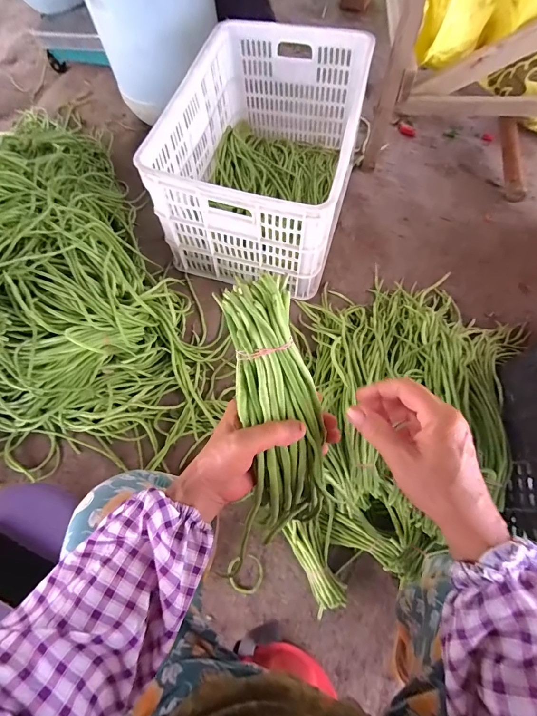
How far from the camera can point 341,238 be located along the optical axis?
1021mm

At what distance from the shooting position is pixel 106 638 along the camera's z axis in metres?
0.247

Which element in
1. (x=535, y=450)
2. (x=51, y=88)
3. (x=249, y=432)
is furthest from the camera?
(x=51, y=88)

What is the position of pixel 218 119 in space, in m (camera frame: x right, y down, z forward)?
(-0.146, -0.696, 1.007)

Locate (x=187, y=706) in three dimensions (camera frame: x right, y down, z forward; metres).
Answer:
(-0.070, 0.303, 0.300)

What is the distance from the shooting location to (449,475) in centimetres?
24.2

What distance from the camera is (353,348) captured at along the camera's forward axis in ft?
2.529

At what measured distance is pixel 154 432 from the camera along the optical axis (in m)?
0.816

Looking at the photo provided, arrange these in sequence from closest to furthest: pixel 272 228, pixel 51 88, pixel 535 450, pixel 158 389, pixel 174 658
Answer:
1. pixel 174 658
2. pixel 535 450
3. pixel 272 228
4. pixel 158 389
5. pixel 51 88

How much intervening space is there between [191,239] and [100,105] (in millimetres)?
920

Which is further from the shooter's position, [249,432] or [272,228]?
[272,228]

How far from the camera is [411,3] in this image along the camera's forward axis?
0.788 meters

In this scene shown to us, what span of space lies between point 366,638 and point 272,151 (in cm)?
122.9

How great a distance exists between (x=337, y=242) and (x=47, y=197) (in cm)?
75.7

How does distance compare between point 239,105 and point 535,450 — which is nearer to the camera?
point 535,450

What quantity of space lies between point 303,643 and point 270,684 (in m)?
0.367

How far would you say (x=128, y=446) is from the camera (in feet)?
2.619

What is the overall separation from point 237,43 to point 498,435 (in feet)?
3.830

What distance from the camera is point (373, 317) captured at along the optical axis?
84.9 cm

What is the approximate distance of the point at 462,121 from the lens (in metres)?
1.208

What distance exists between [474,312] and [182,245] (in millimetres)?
786

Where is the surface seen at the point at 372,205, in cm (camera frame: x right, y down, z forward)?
(31.9, -46.5, 105.3)

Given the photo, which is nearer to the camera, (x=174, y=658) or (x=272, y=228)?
(x=174, y=658)
